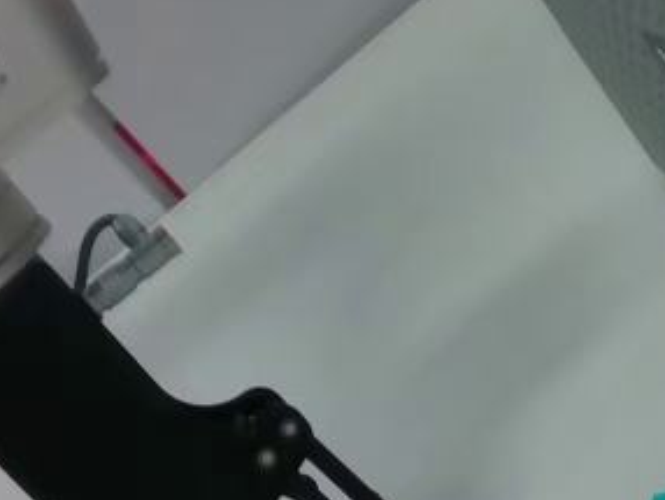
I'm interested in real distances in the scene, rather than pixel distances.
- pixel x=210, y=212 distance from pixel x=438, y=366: 27.5 cm.
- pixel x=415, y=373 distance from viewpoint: 54.5 cm.
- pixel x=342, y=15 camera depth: 82.6 cm.
